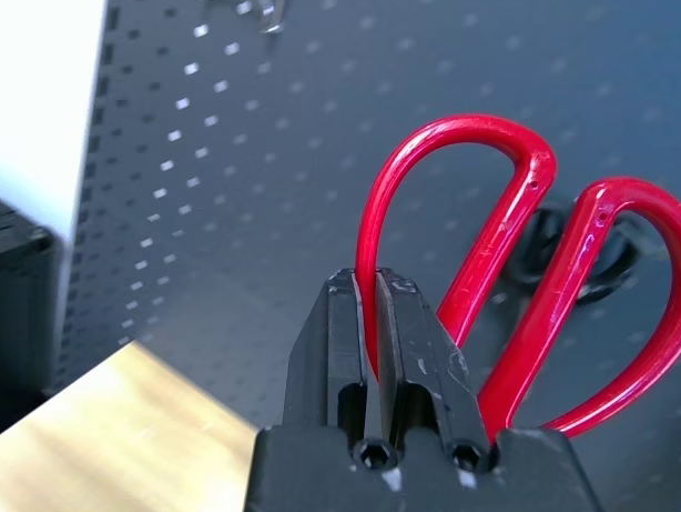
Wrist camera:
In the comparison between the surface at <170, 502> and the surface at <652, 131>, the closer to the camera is the surface at <652, 131>.
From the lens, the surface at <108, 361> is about 387 mm away.
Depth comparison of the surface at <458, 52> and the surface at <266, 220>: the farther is the surface at <266, 220>.
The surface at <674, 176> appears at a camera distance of 208 mm.
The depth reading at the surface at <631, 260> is 210 mm.
